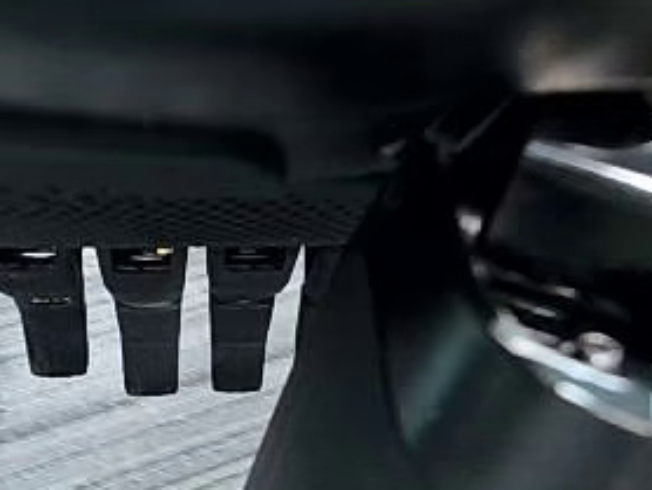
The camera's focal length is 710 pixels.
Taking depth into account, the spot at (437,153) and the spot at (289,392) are 1.1 in apart.
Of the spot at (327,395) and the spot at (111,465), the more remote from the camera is the spot at (111,465).
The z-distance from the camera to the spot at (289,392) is 3.0 in.
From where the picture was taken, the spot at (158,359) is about 6.3 in away.
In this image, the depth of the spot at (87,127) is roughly 2.4 in.
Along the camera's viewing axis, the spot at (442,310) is 2.4 in out.
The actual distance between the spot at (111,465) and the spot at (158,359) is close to 17.4 in.
